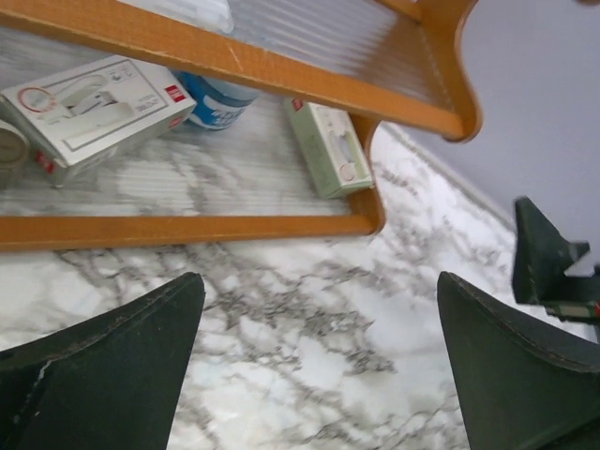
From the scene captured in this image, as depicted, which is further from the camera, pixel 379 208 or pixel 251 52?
pixel 379 208

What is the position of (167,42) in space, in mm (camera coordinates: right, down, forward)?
(-58, -81, 186)

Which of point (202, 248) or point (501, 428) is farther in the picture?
point (202, 248)

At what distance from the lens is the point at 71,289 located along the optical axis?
0.898 ft

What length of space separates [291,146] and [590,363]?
15.77 inches

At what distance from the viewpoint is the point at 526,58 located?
0.48 m

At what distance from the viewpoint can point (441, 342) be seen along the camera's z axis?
47.3 centimetres

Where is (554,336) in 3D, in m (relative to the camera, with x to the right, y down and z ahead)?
(0.055, 0.024, 0.082)

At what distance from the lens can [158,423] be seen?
0.372 feet

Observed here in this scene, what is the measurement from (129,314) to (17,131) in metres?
0.20

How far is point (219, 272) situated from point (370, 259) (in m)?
0.19

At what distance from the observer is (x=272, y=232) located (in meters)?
0.37

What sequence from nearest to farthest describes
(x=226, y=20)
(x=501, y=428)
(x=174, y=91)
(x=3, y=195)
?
(x=501, y=428), (x=226, y=20), (x=3, y=195), (x=174, y=91)

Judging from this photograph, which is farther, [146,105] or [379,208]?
[379,208]

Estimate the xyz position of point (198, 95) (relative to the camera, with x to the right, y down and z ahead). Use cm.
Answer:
(-7.9, -10.1, 32.6)

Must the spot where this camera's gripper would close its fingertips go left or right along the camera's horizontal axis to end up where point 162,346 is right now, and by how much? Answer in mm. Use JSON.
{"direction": "left", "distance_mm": 45}

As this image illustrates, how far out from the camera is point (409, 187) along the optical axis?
555 mm

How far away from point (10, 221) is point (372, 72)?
257 millimetres

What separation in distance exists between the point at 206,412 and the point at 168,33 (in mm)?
242

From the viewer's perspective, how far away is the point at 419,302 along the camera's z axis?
0.48 metres

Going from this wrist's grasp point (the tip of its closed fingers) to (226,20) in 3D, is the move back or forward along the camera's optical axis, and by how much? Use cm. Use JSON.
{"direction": "forward", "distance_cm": 6.3}

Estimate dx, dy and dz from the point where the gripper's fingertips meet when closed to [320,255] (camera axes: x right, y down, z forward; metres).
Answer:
(0.014, 0.010, 0.262)

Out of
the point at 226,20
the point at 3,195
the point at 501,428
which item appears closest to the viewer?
the point at 501,428

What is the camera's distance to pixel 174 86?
1.036 ft

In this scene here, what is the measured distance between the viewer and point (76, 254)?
0.28m

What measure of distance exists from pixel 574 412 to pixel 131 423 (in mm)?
94

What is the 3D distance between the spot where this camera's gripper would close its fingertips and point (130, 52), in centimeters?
12.6
